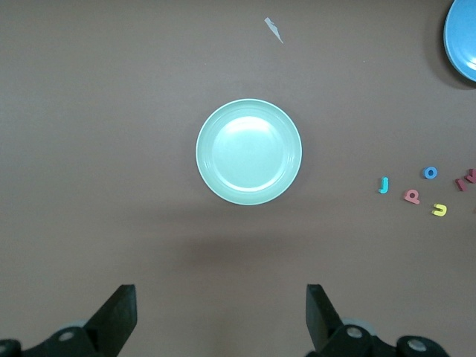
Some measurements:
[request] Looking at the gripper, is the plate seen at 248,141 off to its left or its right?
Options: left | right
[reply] right
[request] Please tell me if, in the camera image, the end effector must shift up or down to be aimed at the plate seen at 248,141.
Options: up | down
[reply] up
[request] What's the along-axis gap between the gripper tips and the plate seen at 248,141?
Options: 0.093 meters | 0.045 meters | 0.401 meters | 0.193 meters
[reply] 0.401 meters
